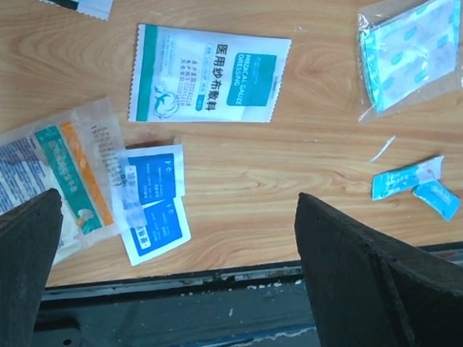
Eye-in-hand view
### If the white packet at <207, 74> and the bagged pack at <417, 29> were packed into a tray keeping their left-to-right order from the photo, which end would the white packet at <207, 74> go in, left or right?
Left

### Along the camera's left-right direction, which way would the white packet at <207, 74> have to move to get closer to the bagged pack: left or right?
Right

